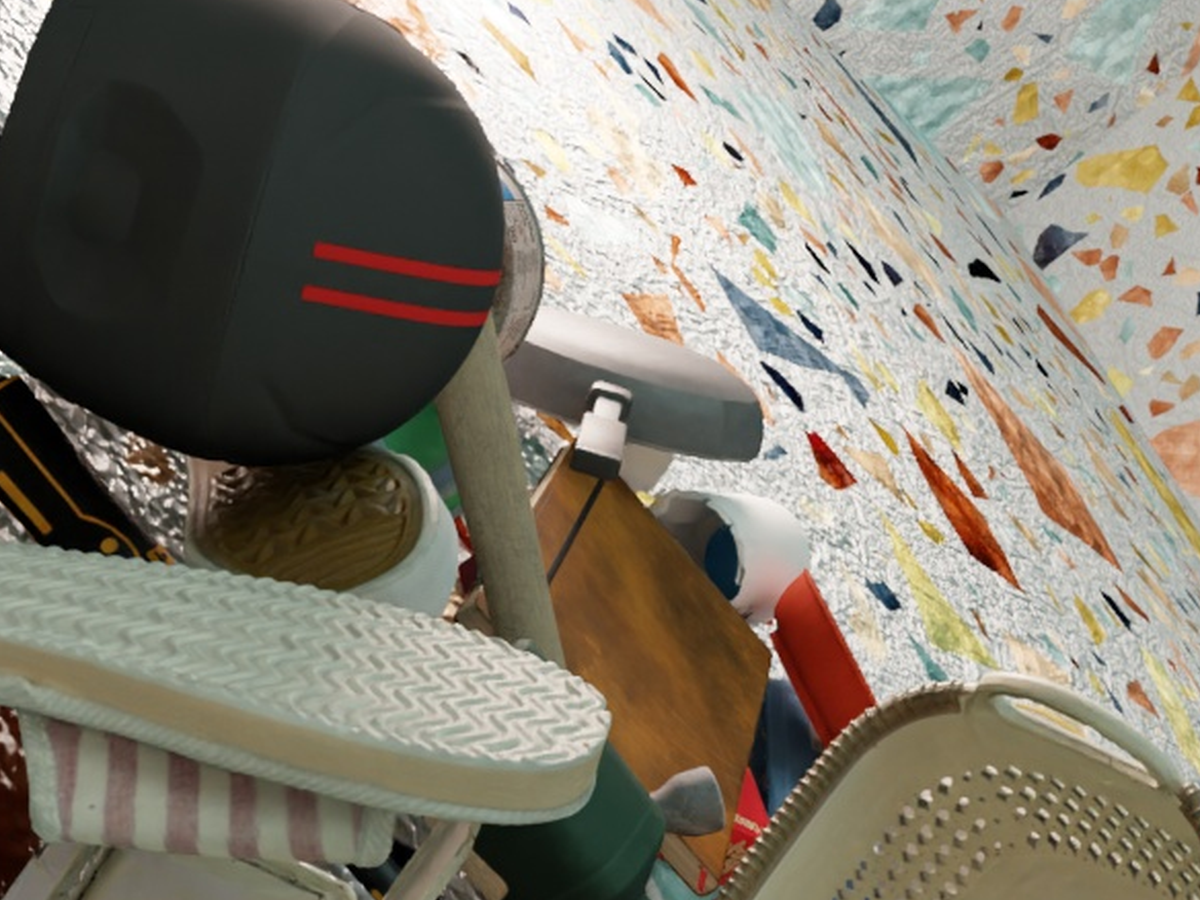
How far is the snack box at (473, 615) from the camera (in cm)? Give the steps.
Edges: (485, 596), (485, 899)
True span ≈ 14.6 cm
Apparent span = 899 - 596 = 303 px
Focal length ≈ 1890 px
Distance from the camera = focal length × true span / apparent span = 1890 × 14.6 / 303 = 91.1 cm
